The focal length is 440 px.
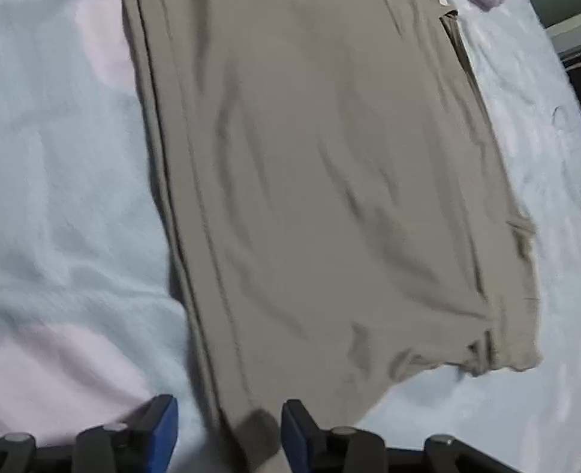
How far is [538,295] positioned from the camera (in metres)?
0.42

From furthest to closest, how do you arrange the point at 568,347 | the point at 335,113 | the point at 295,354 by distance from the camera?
the point at 568,347 > the point at 335,113 > the point at 295,354

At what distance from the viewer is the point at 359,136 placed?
261mm

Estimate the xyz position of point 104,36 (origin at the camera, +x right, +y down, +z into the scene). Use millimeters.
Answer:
(-75, -89, 169)

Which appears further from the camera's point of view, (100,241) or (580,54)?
(580,54)

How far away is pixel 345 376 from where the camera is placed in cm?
20.4

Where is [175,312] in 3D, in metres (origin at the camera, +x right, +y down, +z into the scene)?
(-0.041, 0.027, 0.157)

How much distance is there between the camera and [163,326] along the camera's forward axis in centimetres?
15.3

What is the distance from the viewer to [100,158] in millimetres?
154

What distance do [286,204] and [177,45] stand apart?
0.09 meters

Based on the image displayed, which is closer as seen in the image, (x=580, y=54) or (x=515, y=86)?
(x=515, y=86)

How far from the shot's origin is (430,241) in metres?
0.28

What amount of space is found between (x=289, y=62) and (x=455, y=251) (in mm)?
169

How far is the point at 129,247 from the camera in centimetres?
15.2

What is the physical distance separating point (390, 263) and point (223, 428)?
135mm

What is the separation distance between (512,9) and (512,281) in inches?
37.02

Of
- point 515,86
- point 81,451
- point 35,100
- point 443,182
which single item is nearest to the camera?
point 81,451

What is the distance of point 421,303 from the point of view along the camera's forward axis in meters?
0.26

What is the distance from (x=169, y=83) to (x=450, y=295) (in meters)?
0.22

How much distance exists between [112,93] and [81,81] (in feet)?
0.04

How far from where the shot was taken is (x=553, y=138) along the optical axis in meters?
0.76

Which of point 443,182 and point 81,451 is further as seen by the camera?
point 443,182

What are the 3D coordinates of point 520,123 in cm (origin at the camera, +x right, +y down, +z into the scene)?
(32.8, -16.9, 57.1)
